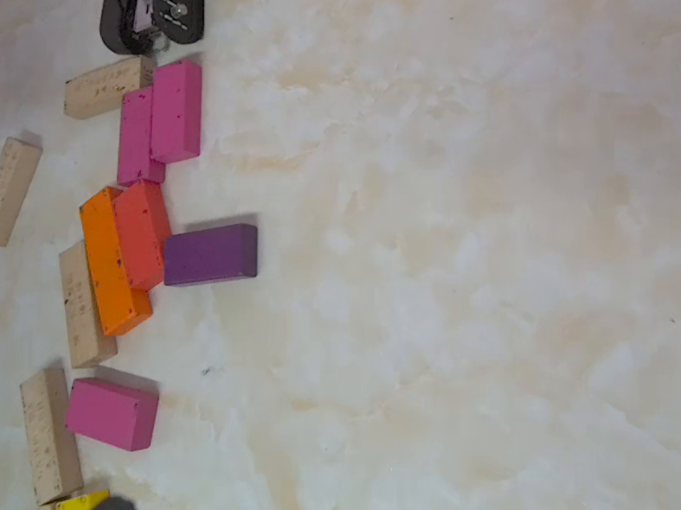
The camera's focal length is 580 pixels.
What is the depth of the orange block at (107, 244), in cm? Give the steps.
True span ≈ 9.1 cm
Endpoints: (95, 195), (129, 329)
Span in pixels = √((129 − 95)² + (329 − 195)²) = 138 px
Depth = focal length × true span / span in pixels = 580 × 9.1 / 138 = 38.2 cm
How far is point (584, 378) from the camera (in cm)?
26.2
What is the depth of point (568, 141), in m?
0.285
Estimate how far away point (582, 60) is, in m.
0.290
